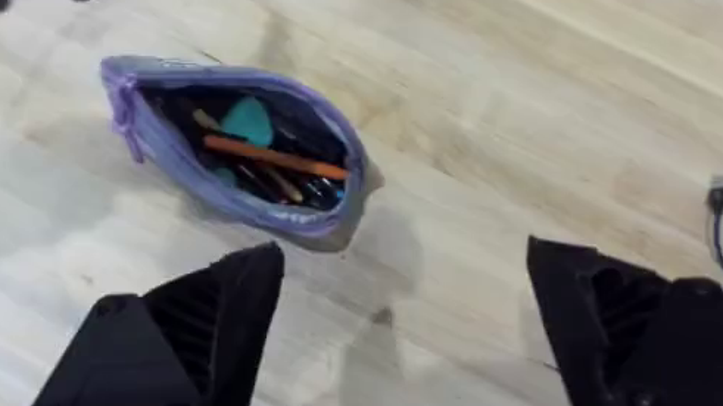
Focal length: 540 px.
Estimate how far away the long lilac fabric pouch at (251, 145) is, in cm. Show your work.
True span ≈ 17.9 cm
Edge pixels: (112, 105), (364, 179)
Apparent span = √((364 − 112)² + (179 − 105)²) = 263 px
Distance from the camera = focal length × true span / apparent span = 540 × 17.9 / 263 = 36.8 cm
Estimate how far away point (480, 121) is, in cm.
46.9
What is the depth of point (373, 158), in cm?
45.8
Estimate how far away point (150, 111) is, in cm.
36.3
